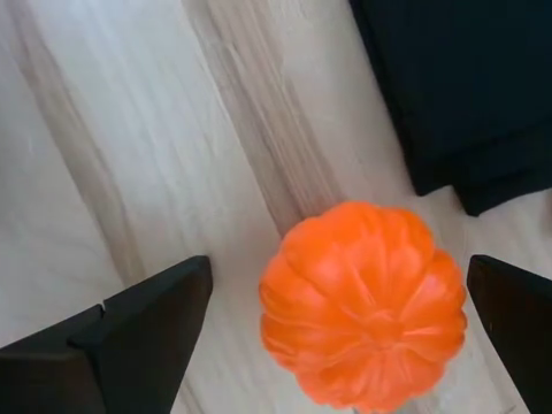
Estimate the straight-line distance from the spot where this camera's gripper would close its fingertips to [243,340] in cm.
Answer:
3.5

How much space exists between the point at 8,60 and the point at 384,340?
0.12 meters

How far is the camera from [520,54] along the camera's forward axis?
0.09 meters

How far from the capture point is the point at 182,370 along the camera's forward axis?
0.09m

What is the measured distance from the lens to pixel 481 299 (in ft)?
0.31

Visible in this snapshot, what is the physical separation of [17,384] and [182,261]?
0.06m

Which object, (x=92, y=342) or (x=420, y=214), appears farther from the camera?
(x=420, y=214)

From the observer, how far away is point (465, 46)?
0.09 meters

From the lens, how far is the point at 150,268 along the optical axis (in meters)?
0.11

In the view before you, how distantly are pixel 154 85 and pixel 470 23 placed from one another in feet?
0.28

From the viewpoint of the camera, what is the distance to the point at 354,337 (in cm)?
7.6

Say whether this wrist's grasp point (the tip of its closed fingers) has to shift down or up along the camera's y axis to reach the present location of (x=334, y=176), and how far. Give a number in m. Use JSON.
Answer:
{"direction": "up", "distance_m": 0.029}

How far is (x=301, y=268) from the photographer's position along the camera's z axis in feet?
0.27

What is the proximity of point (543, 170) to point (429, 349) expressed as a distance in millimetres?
65

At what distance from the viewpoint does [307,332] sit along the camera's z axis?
0.260 feet

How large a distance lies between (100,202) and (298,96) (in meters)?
0.06

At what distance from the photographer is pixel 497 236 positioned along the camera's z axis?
10.9cm

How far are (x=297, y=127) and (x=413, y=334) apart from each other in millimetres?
62

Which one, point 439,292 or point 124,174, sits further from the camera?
point 124,174

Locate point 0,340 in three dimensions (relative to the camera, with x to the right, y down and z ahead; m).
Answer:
(-0.076, 0.037, 0.108)

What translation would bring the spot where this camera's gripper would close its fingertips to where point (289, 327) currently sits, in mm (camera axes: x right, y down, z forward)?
(-17, 6, -26)

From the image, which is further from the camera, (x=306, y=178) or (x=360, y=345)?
(x=306, y=178)

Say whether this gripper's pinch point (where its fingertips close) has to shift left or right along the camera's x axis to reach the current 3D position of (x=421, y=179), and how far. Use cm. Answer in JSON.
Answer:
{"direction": "right", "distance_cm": 2.2}

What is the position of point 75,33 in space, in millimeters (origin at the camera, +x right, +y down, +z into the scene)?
(-53, -46, 103)

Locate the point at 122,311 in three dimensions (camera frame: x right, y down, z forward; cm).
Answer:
(-2.9, 2.0, 7.4)
